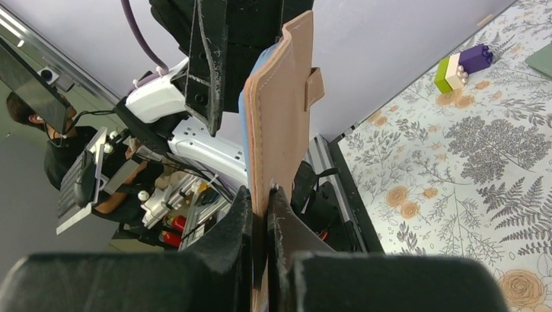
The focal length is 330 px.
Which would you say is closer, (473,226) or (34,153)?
(473,226)

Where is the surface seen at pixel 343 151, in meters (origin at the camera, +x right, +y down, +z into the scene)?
(0.148, -0.011, 0.740)

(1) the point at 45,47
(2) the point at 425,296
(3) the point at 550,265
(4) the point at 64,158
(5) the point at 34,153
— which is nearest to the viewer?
(2) the point at 425,296

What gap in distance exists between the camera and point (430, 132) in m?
0.579

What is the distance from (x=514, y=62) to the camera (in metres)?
0.542

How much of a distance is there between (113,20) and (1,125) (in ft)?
8.880

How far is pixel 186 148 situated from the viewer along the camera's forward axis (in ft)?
1.812

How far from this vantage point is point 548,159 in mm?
403

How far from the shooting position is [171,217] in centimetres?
145.8

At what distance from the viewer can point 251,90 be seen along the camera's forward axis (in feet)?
0.335

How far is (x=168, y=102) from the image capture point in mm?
463

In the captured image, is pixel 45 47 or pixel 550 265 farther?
pixel 45 47

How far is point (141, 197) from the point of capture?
1.433 m

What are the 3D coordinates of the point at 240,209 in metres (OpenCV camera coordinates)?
(-0.012, 0.018, 0.110)

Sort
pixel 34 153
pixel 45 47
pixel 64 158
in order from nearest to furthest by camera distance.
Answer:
1. pixel 45 47
2. pixel 64 158
3. pixel 34 153

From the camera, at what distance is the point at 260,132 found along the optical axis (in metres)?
0.106

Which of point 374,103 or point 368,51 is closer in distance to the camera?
point 368,51

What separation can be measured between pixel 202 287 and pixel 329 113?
0.828m

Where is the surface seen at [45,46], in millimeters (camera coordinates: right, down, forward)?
(-518, -247, 708)

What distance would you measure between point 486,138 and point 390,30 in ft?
1.220

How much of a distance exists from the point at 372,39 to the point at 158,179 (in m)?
1.184

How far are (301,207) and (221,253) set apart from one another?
0.466 meters

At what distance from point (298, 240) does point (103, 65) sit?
82.5 centimetres
